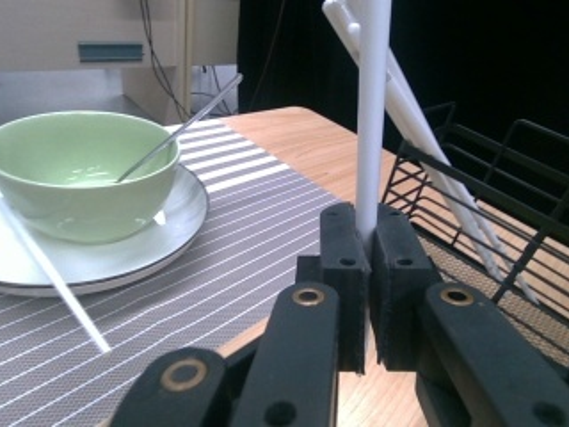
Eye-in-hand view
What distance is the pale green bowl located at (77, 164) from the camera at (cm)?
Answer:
Approx. 33 cm
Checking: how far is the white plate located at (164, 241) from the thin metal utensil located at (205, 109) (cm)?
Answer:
Approx. 11 cm
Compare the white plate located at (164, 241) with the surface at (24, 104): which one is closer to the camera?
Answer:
The white plate located at (164, 241)
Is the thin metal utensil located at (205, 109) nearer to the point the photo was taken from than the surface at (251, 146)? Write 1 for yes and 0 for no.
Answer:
1
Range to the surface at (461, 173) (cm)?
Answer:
Approx. 22 cm
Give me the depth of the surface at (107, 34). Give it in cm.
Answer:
Approx. 133 cm
